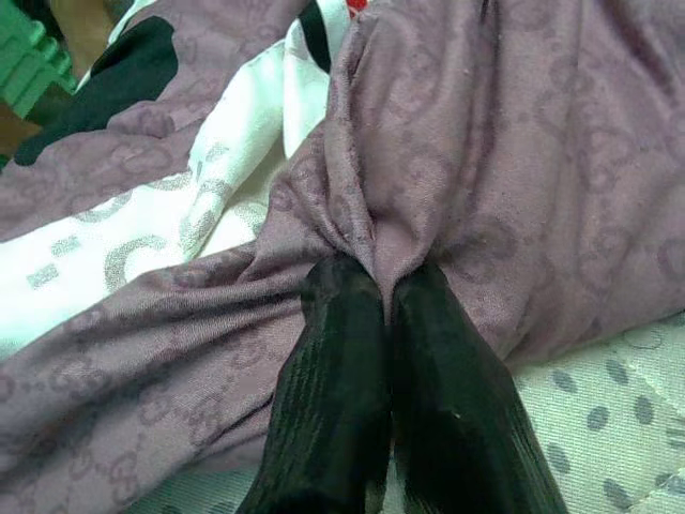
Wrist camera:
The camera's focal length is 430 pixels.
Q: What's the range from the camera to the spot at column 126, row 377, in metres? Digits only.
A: 0.092
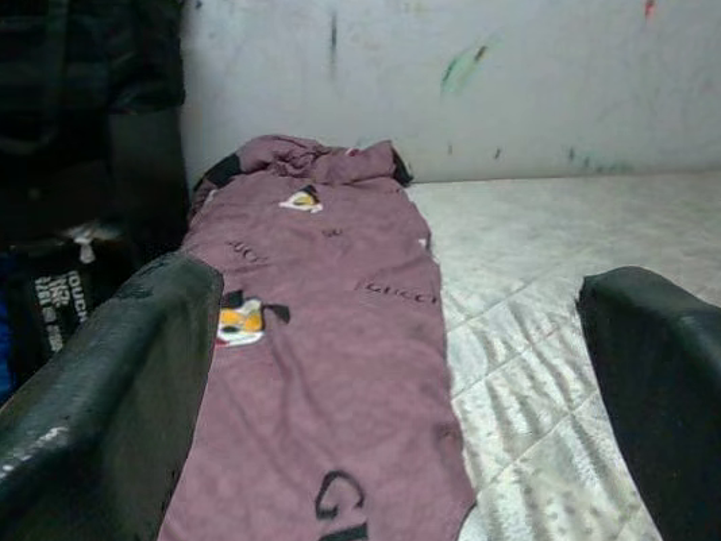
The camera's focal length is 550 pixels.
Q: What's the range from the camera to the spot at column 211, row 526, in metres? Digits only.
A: 0.393
